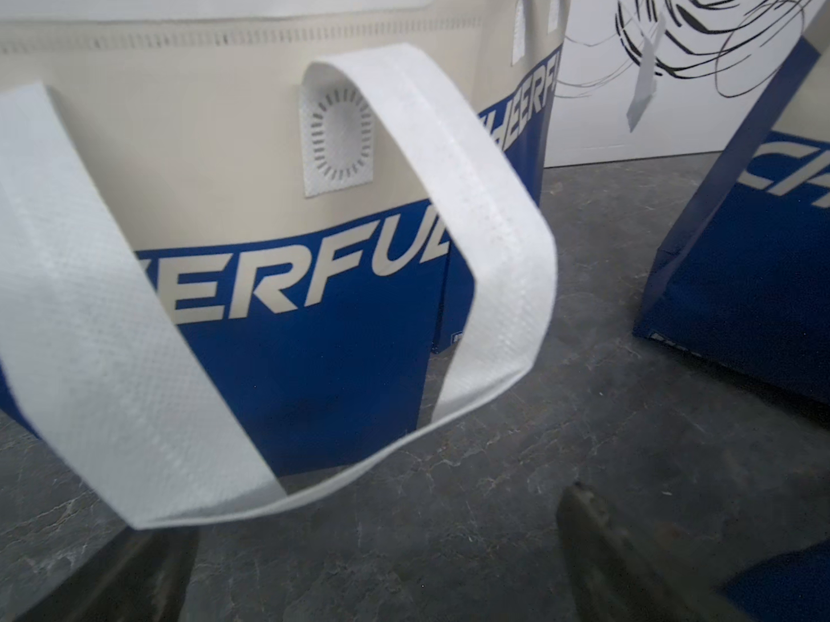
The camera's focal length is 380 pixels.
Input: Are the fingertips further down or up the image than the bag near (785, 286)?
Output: down
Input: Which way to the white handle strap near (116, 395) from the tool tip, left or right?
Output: left
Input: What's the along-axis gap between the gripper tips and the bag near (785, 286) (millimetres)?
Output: 156 millimetres
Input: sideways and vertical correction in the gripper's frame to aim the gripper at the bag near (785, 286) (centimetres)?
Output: right: 26.4 centimetres and down: 2.4 centimetres
